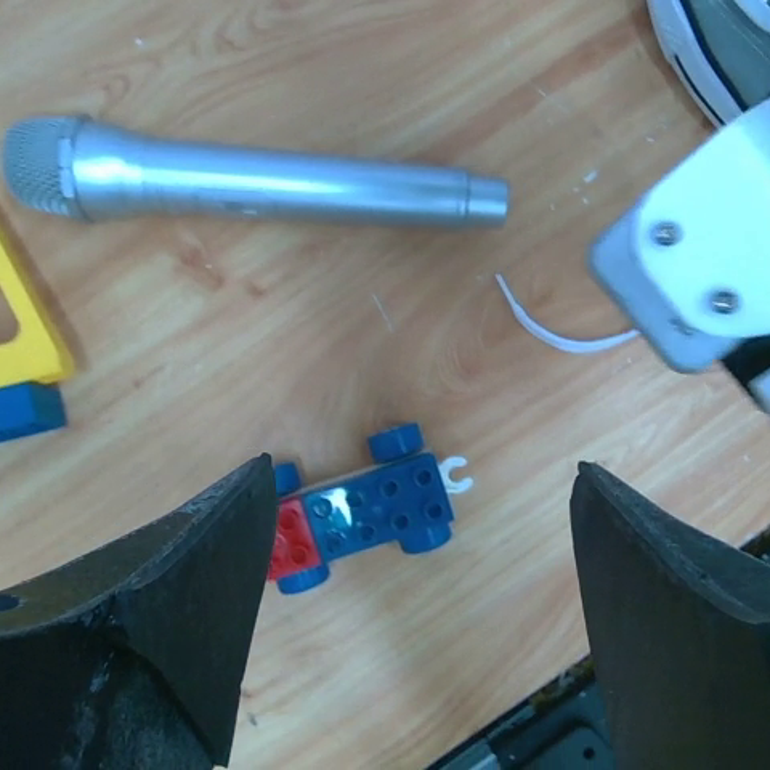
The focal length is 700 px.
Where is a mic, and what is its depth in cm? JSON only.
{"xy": [89, 172], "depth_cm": 30.8}
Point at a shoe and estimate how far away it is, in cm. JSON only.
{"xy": [740, 44], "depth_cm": 33.7}
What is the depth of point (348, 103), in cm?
35.9
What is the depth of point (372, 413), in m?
0.36
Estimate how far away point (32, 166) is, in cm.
30.6
